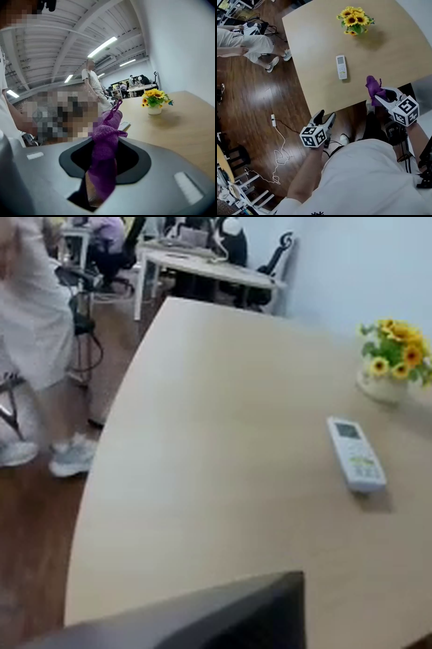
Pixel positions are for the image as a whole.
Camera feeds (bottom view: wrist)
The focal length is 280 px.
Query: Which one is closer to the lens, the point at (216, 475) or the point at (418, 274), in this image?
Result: The point at (216, 475)
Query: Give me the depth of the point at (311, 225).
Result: 239.8 centimetres
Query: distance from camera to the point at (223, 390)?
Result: 47.9 centimetres
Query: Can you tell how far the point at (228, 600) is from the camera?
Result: 9.1 centimetres
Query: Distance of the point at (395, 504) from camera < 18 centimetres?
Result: No
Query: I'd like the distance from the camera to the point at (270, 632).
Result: 8.8 centimetres
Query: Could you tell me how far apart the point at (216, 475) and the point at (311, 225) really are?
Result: 307.4 centimetres
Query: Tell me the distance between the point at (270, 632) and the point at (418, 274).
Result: 149.2 centimetres
